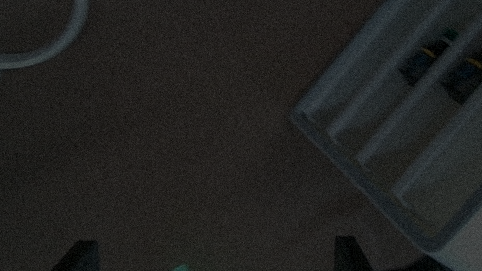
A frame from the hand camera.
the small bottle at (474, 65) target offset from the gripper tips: 9.8 inches right, then 2.8 inches up, then 10.1 inches forward
